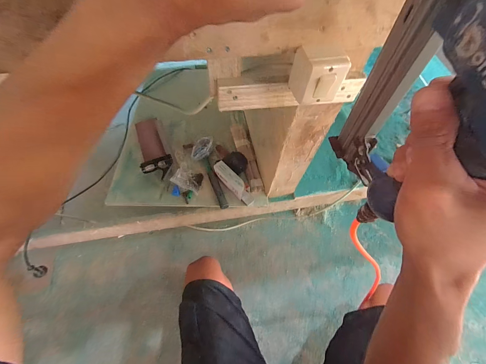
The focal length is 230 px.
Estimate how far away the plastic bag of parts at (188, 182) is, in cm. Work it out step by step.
Opposite edges: (170, 177), (201, 185)
Actual span: about 10.2 cm
Span in the image = sqrt((201 - 170)^2 + (185 - 177)^2) = 32 px
Distance from the camera = focal length * actual span / span in the image = 230 * 10.2 / 32 = 73.3 cm
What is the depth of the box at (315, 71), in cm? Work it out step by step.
Opposite edges: (289, 74), (347, 74)
Actual span: about 7.3 cm
Span in the image = 347 - 289 = 58 px
Distance from the camera = focal length * actual span / span in the image = 230 * 7.3 / 58 = 28.9 cm
